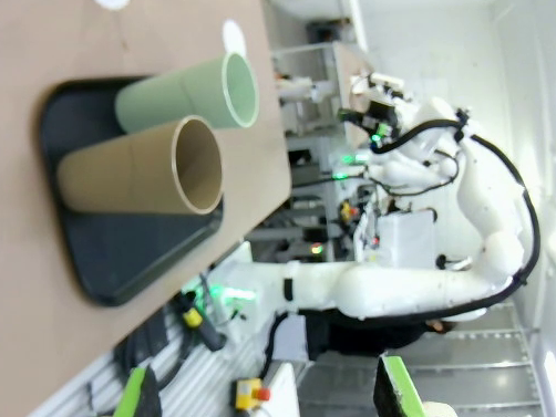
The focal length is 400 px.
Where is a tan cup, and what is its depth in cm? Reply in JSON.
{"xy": [163, 168], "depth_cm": 31.4}
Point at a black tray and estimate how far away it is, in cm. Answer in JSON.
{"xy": [121, 251], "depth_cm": 48.0}
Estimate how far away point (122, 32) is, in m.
0.477
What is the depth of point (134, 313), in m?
0.498
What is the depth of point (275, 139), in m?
0.956
